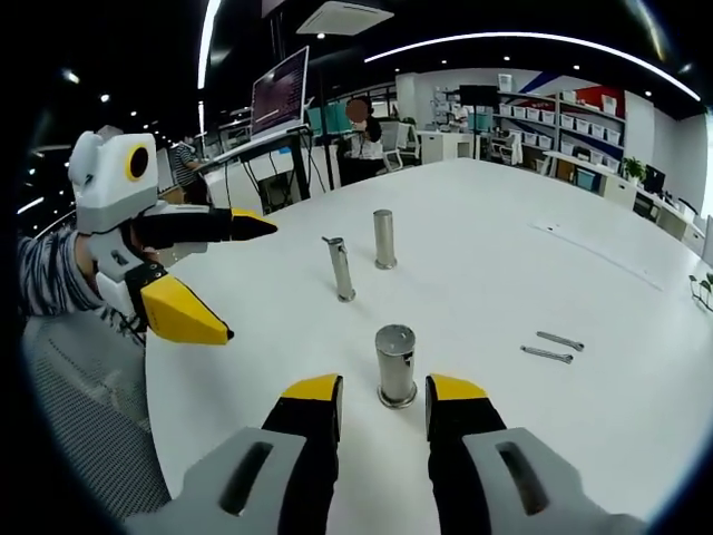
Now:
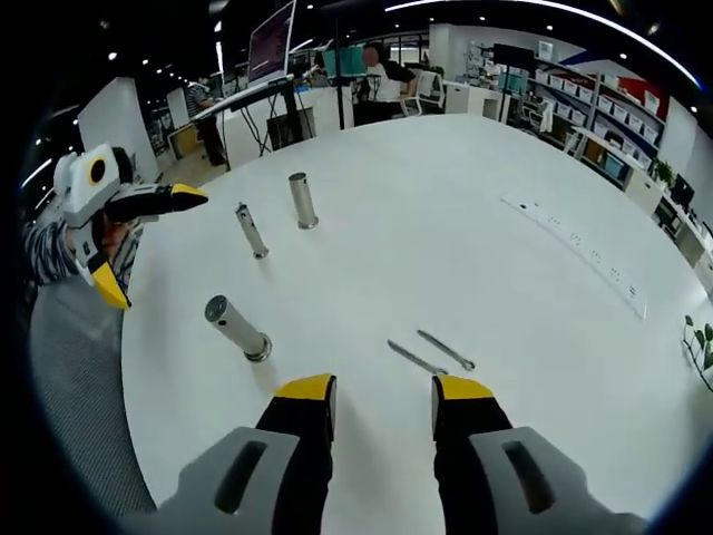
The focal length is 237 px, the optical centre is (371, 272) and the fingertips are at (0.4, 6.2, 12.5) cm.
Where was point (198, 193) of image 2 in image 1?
[266, 221]
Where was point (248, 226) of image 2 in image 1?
[341, 264]
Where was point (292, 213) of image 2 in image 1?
[368, 254]
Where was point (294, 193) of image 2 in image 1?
[378, 230]
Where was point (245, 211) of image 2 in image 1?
[341, 244]
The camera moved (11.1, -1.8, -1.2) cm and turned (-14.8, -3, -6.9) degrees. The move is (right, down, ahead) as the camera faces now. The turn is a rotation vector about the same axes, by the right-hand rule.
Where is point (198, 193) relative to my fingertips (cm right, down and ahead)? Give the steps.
Same point in image 1: (266, 221)
Lens distortion: too large to triangulate
Depth by eye ≈ 19.5 cm
Right of the camera ≈ -18.7 cm
Down from the camera ≈ -8.6 cm
Offset = (right, down, depth) − fingertips = (-18.7, -8.6, 19.5) − (0.4, 6.2, 12.5) = (-19.1, -14.8, 7.0) cm
Between the fingers? no
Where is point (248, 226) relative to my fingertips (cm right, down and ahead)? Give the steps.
Same point in image 1: (341, 264)
Lens distortion: too large to triangulate
Depth by eye ≈ 20.5 cm
Right of the camera ≈ -11.9 cm
Down from the camera ≈ -4.5 cm
Offset = (right, down, depth) − fingertips = (-11.9, -4.5, 20.5) − (0.4, 6.2, 12.5) = (-12.3, -10.7, 8.0) cm
Between the fingers? no
